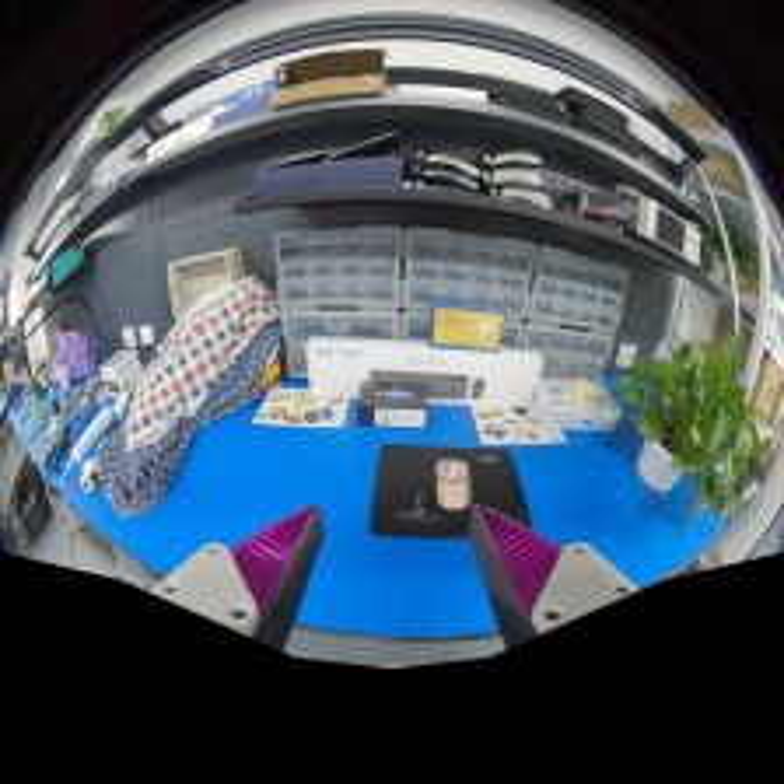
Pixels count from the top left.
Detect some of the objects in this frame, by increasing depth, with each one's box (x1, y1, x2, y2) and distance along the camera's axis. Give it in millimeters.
dark blue box: [256, 158, 402, 196]; 453 mm
black mouse pad: [371, 444, 532, 539]; 498 mm
pink computer mouse: [434, 458, 472, 511]; 510 mm
patterned fabric cloth: [126, 276, 276, 448]; 591 mm
yellow box: [430, 304, 504, 350]; 614 mm
small black box: [357, 382, 427, 427]; 627 mm
sticker sheet: [472, 406, 567, 444]; 656 mm
white keyboard box: [304, 336, 542, 406]; 685 mm
sticker sheet: [252, 388, 346, 427]; 692 mm

